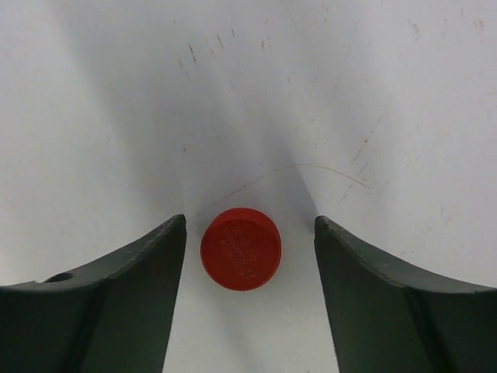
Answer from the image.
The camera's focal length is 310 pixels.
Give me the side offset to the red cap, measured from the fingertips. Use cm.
left: 0.4 centimeters
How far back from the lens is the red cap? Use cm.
14.3 centimeters
